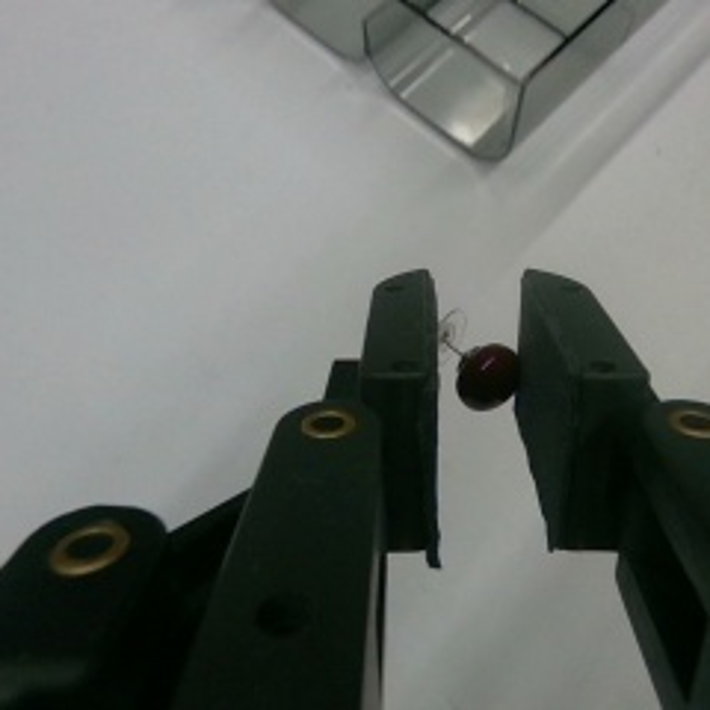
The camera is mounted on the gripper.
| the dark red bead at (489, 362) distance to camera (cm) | 10.7 |
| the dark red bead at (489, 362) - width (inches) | 0.4 |
